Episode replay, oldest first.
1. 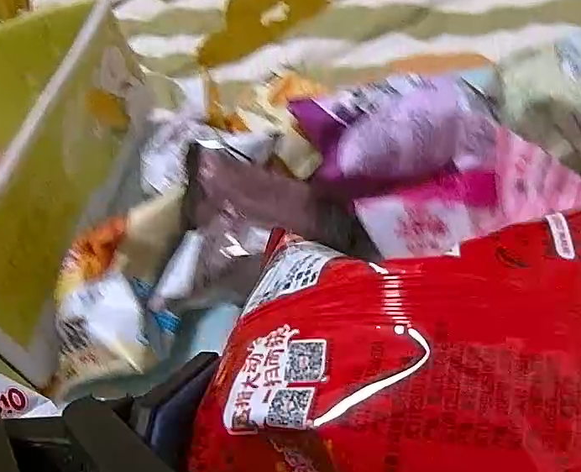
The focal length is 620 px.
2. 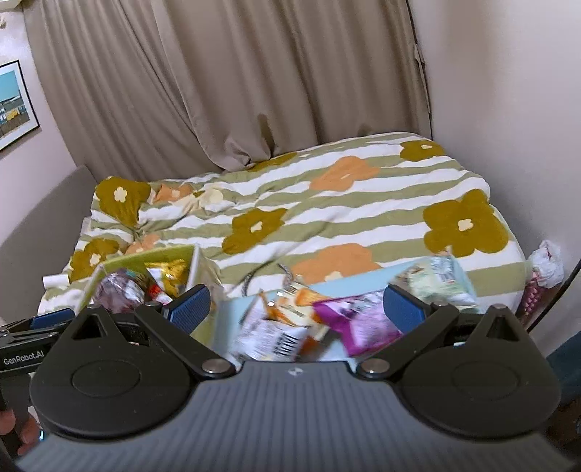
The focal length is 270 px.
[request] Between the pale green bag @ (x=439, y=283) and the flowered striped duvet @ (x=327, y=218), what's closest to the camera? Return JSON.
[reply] {"value": "pale green bag"}
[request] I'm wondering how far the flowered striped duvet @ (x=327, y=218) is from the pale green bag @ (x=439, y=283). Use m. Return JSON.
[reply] {"value_m": 0.578}
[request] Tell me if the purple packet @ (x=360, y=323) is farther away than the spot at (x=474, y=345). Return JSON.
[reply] {"value": true}
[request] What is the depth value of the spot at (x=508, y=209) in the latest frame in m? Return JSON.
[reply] {"value_m": 0.812}
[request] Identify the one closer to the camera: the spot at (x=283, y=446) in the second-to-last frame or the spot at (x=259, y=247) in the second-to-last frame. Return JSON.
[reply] {"value": "spot at (x=283, y=446) in the second-to-last frame"}
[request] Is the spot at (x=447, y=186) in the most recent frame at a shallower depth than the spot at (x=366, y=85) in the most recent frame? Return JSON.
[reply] {"value": true}
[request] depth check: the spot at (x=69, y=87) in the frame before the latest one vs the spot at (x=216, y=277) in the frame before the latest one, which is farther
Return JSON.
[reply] {"value": "spot at (x=69, y=87) in the frame before the latest one"}
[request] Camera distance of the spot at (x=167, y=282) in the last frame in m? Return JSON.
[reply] {"value_m": 0.415}
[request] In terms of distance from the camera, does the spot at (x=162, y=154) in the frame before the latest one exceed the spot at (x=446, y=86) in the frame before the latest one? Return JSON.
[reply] {"value": true}
